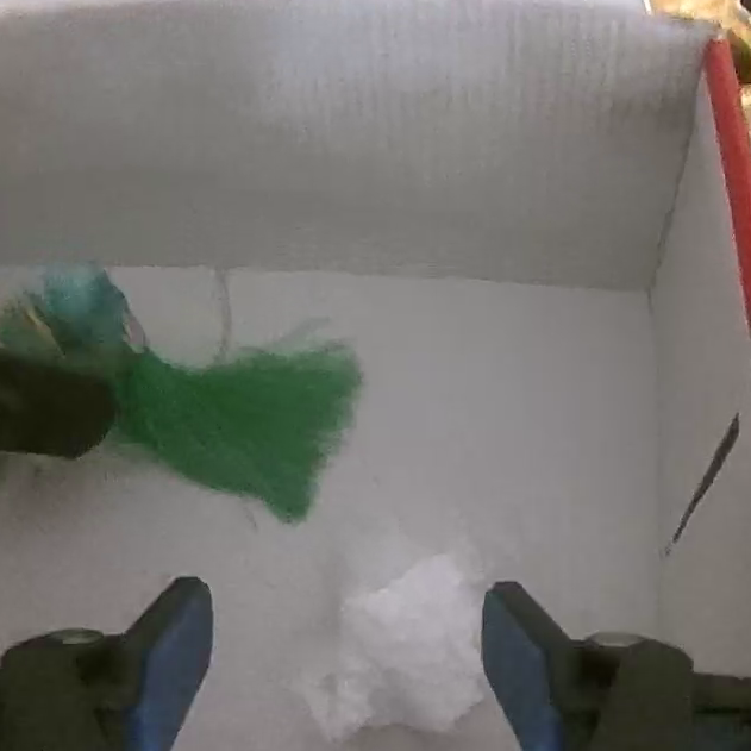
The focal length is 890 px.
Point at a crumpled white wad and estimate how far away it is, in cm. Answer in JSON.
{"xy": [401, 655], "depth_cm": 22.1}
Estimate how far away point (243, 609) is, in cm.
24.2
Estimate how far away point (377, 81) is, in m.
0.240
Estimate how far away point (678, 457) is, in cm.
23.0
